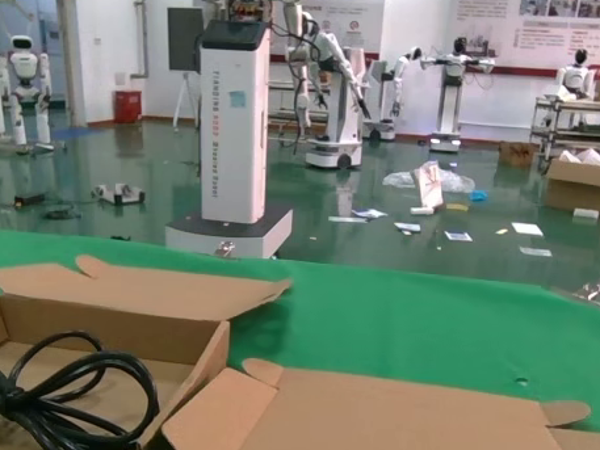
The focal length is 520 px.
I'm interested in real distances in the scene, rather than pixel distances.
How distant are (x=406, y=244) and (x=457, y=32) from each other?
429.9 cm

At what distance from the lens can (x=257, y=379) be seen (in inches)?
18.22

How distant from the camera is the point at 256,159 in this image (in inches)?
102.27

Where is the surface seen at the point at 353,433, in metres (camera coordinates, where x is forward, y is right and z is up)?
(0.381, 0.041, -0.159)

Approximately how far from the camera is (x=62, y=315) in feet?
1.701

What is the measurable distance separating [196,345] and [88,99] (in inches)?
271.77

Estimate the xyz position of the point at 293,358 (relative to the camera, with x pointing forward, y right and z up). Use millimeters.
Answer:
(526, -7, -139)

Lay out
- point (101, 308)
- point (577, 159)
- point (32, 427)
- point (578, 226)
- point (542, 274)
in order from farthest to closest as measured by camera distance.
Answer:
1. point (577, 159)
2. point (578, 226)
3. point (542, 274)
4. point (101, 308)
5. point (32, 427)

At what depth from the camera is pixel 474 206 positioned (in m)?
4.349

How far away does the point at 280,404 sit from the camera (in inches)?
16.48

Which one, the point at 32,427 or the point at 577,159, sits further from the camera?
the point at 577,159

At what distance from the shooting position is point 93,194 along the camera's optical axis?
4.230 m

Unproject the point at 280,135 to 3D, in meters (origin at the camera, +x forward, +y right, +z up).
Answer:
(6.460, -0.241, 1.097)

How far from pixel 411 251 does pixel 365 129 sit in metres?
4.069

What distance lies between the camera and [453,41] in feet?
21.562

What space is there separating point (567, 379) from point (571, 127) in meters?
5.995

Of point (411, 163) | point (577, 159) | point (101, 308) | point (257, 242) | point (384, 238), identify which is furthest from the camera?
point (411, 163)

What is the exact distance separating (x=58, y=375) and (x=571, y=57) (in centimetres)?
724.8

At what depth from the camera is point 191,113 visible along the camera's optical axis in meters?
7.190

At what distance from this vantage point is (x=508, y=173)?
5839 millimetres

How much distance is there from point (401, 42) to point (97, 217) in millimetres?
4663

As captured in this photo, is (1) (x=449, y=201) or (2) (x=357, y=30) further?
(2) (x=357, y=30)

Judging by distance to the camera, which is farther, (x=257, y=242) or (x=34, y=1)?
(x=34, y=1)
